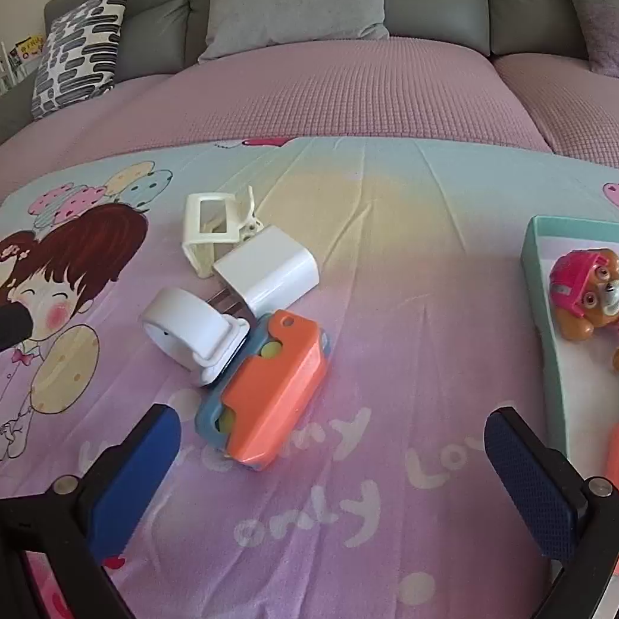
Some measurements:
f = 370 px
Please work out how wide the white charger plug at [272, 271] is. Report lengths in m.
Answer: 0.042 metres
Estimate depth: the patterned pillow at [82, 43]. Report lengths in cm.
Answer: 65.2 centimetres
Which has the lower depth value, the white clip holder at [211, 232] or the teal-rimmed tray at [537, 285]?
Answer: the teal-rimmed tray
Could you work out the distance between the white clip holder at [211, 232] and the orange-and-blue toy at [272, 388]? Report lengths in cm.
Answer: 10.6 centimetres
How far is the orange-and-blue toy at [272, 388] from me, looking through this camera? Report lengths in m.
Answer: 0.147 metres
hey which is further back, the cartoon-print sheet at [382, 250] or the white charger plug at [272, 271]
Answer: the cartoon-print sheet
